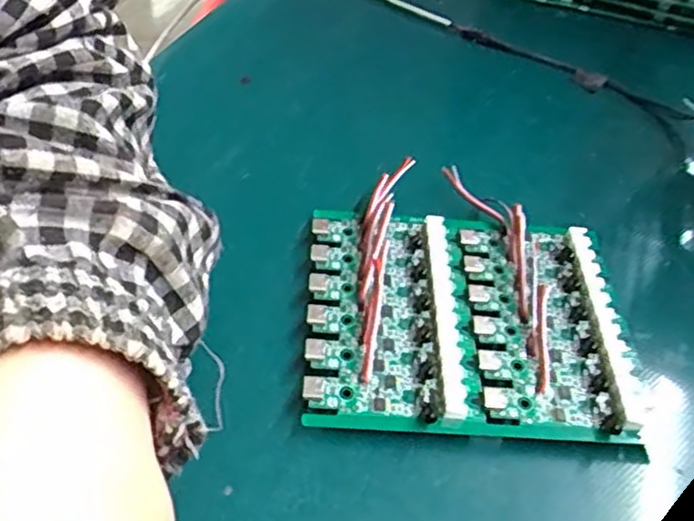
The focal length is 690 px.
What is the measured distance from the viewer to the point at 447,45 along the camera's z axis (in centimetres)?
43.2

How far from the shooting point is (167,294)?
0.20 m

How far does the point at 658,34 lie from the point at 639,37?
1.2 centimetres

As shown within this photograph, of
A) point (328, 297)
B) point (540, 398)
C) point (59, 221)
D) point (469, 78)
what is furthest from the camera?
point (469, 78)

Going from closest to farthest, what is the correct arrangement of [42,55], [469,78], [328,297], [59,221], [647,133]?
[59,221]
[42,55]
[328,297]
[647,133]
[469,78]

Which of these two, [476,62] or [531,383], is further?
[476,62]

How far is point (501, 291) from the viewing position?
27.8 cm

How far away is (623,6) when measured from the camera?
0.45 m

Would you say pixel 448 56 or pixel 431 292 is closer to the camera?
pixel 431 292

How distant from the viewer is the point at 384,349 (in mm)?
256

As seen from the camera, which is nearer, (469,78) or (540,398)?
(540,398)

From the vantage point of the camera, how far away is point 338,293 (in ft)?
0.89

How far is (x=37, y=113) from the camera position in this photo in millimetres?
205

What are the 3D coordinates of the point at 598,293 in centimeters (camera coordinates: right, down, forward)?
(10.0, 1.3, 27.5)

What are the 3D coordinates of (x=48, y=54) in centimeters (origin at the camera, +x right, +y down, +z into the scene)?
(-9.5, -6.6, 22.2)

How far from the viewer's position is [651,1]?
44.0cm

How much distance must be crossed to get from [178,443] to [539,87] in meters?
0.32

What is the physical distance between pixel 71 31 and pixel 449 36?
0.855 ft

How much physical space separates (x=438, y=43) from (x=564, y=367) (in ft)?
0.83

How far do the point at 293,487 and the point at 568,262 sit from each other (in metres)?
0.14

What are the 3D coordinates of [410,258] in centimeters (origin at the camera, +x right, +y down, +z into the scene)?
(2.6, -0.1, 28.6)

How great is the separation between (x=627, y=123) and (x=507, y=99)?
72mm

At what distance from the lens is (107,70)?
0.24 m
